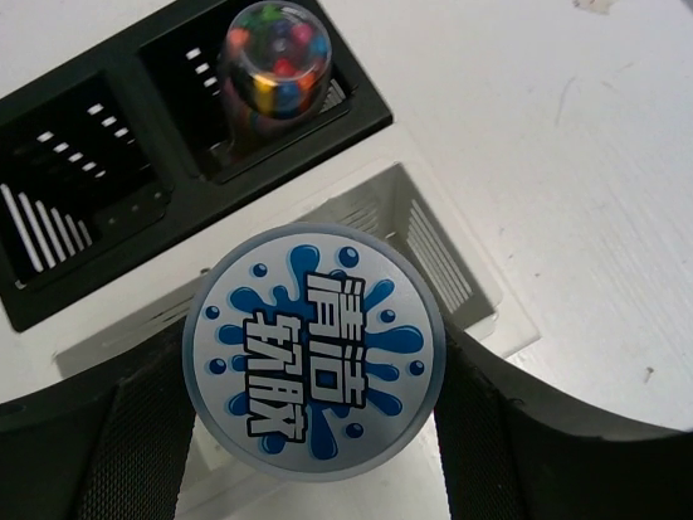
Figure out the depth difference between the spot at pixel (502,62) and the closer spot at pixel (278,30)
Give it in cm. Just the number.

15.7

Depth of the spot at pixel (147,384) from the viewer (cm)? Just the number.

9.8

dist the spot at pixel (141,1) to the spot at pixel (587,121) (cm)? Just the number.

35.2

Identify the one closer to the camera: the spot at pixel (640,326) or the spot at pixel (405,283).

spot at pixel (405,283)

